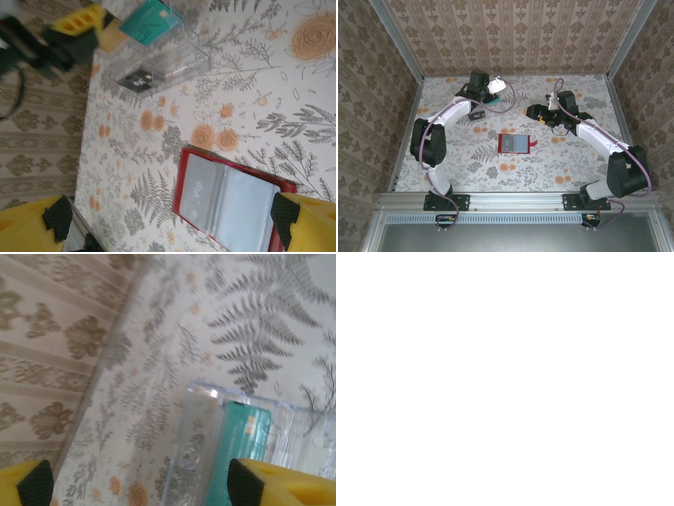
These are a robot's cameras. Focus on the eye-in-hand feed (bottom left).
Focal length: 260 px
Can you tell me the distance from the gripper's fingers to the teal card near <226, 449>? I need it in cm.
I'd put it at 7.7cm.
